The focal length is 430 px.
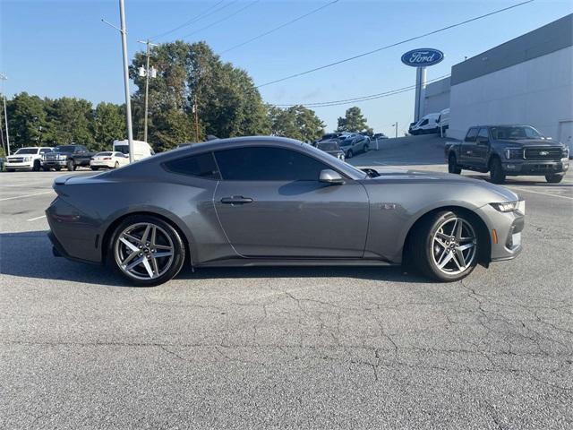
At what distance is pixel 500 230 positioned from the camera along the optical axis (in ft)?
14.1

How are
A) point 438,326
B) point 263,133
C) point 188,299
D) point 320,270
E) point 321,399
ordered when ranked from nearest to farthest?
point 321,399, point 438,326, point 188,299, point 320,270, point 263,133

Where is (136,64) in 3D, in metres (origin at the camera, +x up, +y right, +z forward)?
(21.77, -21.64, 62.56)

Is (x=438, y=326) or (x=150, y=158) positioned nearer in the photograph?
(x=438, y=326)

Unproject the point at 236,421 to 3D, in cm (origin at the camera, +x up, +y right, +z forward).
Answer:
(-110, -26, 230)

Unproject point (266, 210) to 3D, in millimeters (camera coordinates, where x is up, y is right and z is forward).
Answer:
(48, -196, 4211)

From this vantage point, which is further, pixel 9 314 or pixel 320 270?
pixel 320 270

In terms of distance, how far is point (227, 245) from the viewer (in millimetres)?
4281

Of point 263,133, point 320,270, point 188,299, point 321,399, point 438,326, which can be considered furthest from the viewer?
point 263,133

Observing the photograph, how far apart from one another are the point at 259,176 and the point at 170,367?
2096mm

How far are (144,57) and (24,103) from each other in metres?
22.4

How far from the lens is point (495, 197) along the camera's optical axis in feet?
14.2

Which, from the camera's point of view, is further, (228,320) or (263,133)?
(263,133)

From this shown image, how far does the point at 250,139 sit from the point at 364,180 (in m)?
1.27

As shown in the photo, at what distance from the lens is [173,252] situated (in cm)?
430

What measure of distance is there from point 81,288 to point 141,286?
62 cm

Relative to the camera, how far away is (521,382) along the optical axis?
2611 mm

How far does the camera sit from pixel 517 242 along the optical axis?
4.47 meters

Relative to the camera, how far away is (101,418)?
2344 millimetres

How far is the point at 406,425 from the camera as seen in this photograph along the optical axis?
2240mm

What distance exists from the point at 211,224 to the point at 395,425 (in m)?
2.59

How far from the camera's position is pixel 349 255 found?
4.29 m

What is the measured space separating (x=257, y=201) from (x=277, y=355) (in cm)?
166
